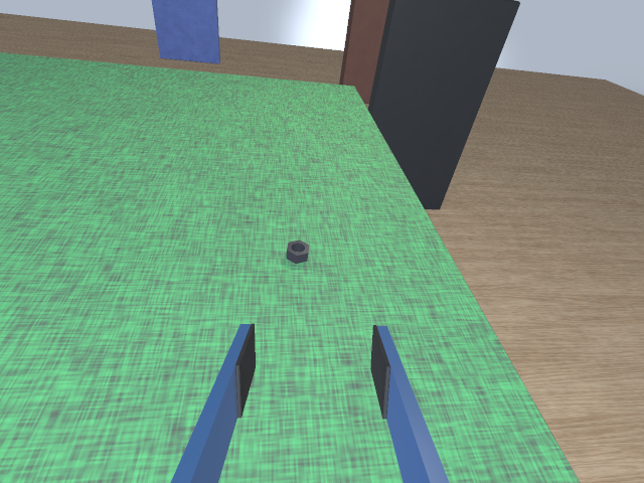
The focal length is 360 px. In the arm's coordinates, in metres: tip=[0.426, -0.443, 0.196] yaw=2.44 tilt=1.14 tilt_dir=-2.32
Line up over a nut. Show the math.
Nut: at (297, 248)
Going straight down, the gripper lands at: (291, 469)
Offset right in the image ≈ -0.007 m
Offset up in the image ≈ 0.180 m
Image right, in the arm's axes = (cos(yaw), sin(yaw)) = (cos(2.44), sin(2.44)) = (-0.764, 0.645)
Image up, in the arm's axes = (-sin(yaw), cos(yaw)) = (-0.645, -0.764)
Move = offset right × image right + offset up × image up = -0.007 × (-0.764, 0.645) + 0.180 × (-0.645, -0.764) = (-0.111, -0.142) m
Target = tip + move = (0.426, -0.443) + (-0.111, -0.142) = (0.315, -0.585) m
Distance to move = √((-0.111)² + (-0.142)²) = 0.180 m
Lined up before the move (within 0.02 m)? 0.180 ≥ 0.02, so no
